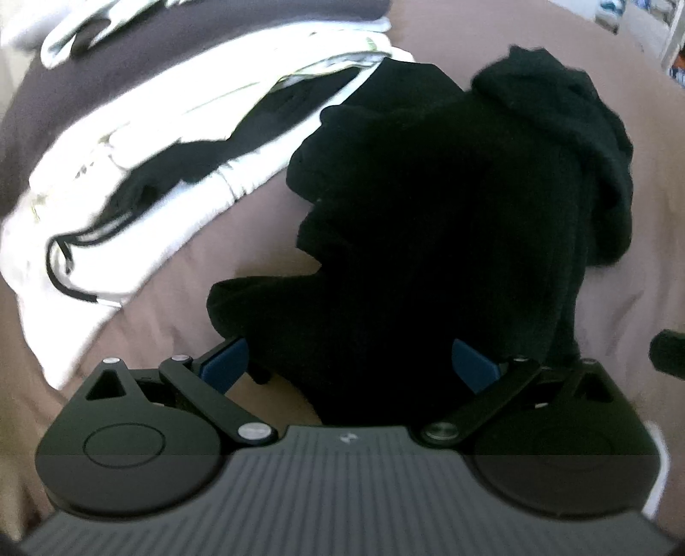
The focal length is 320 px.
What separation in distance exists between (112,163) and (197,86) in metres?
0.084

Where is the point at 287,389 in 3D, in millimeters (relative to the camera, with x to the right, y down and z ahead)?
(-38, 70, 201)

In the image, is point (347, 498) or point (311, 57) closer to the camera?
point (347, 498)

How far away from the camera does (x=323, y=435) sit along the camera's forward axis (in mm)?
63

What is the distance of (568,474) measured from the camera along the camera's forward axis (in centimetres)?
4.4

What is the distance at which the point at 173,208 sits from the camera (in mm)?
222

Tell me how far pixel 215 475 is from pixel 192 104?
23.2cm

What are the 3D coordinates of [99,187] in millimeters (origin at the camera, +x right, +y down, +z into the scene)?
(-185, -72, 179)

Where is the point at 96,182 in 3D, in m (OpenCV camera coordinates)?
(-0.186, -0.076, 0.177)

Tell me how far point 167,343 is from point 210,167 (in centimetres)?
13.9

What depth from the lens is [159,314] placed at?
8.55 inches

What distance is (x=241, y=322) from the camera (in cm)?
16.1

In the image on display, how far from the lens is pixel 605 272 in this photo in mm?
219

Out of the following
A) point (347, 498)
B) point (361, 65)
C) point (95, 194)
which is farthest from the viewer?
point (361, 65)

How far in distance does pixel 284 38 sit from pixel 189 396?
25.7 centimetres

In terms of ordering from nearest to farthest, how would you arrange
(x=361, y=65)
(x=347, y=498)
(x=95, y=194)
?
(x=347, y=498)
(x=95, y=194)
(x=361, y=65)

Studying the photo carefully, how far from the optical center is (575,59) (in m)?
0.405

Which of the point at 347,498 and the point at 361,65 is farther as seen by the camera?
the point at 361,65

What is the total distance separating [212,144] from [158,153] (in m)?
0.042

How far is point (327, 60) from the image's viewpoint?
0.222m

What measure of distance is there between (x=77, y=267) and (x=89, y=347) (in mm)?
70

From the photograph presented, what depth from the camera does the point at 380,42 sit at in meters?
0.241
